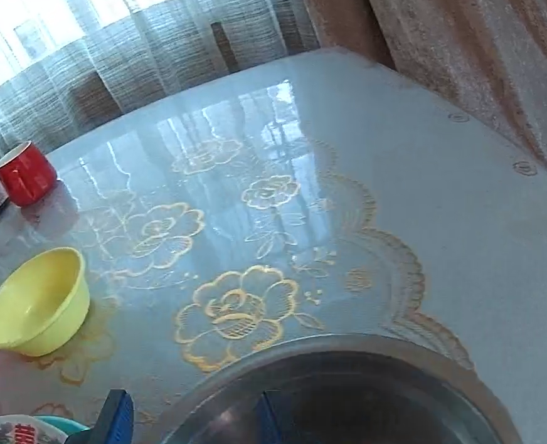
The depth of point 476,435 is 12.7cm.
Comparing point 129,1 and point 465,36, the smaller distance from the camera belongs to point 465,36.
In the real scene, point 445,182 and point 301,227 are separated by 14.6cm, point to point.
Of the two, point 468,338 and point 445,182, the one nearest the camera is point 468,338.
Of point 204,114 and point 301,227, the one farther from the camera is point 204,114.
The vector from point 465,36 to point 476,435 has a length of 85.1cm.
